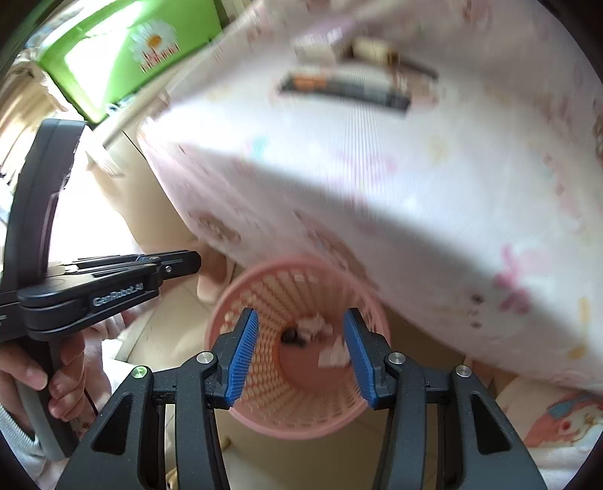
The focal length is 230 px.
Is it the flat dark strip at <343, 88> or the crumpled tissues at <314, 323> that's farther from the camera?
the crumpled tissues
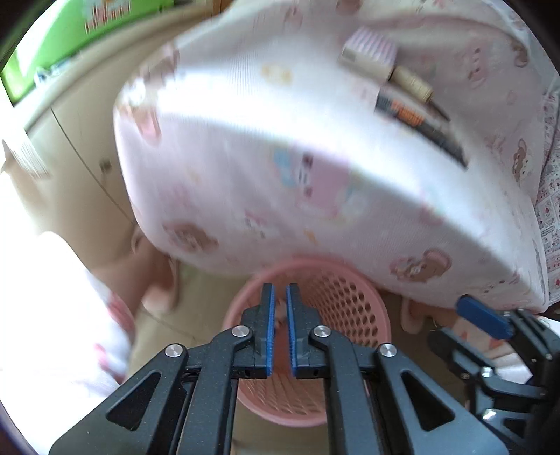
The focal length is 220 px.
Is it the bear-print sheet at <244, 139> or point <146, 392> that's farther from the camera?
the bear-print sheet at <244, 139>
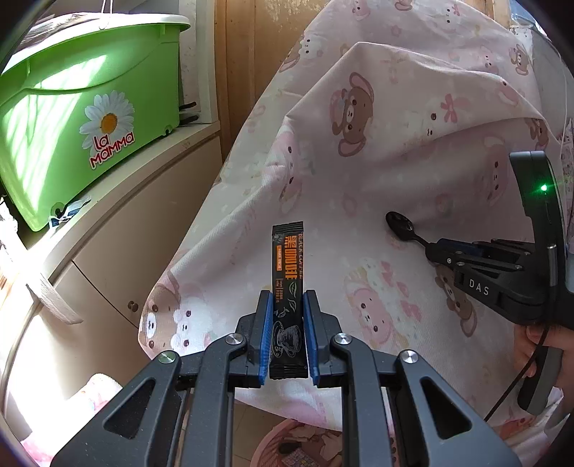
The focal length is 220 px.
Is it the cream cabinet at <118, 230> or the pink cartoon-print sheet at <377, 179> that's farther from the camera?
the cream cabinet
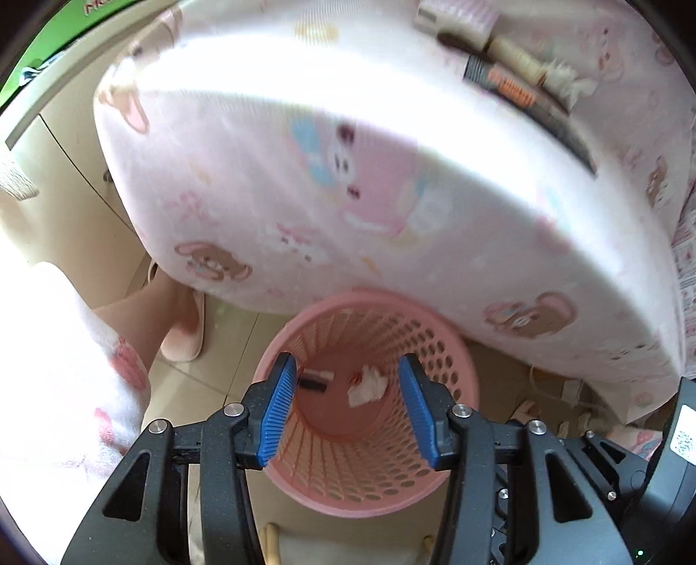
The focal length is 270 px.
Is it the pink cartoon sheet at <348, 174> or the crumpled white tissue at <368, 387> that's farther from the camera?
the crumpled white tissue
